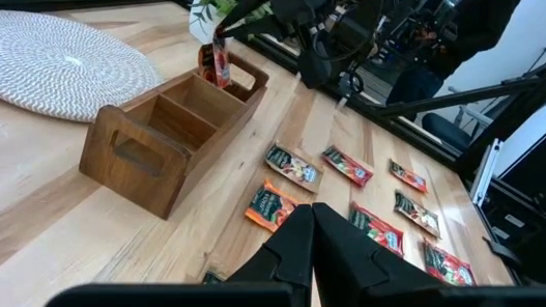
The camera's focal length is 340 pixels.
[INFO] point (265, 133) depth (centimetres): 45.8
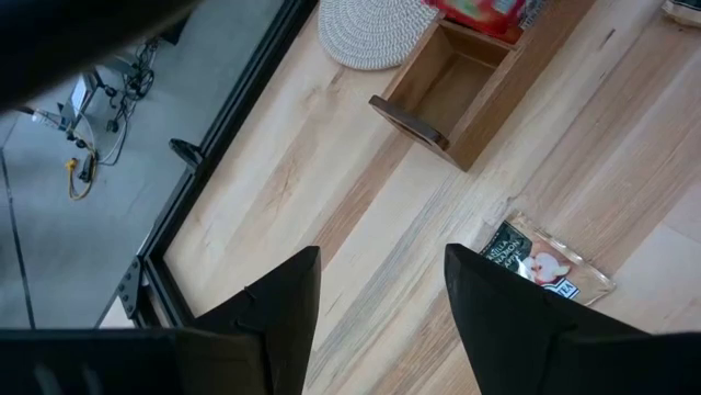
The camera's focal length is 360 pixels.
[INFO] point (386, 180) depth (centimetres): 32.3
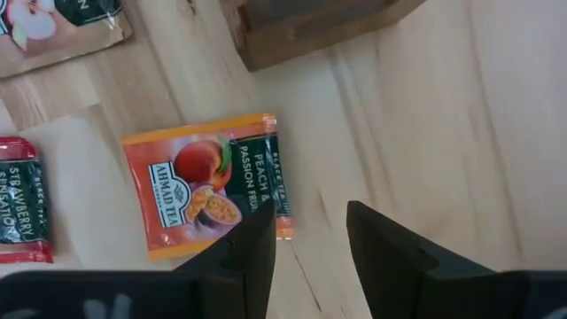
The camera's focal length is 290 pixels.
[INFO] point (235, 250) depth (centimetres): 6.8
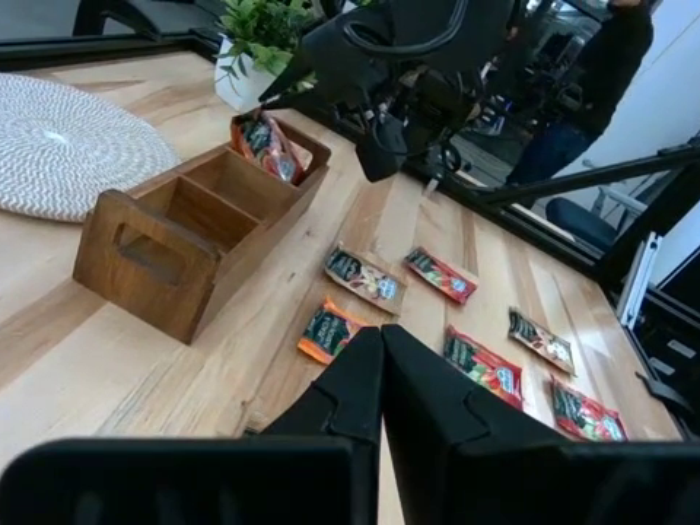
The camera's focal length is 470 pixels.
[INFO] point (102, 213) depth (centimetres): 24.4
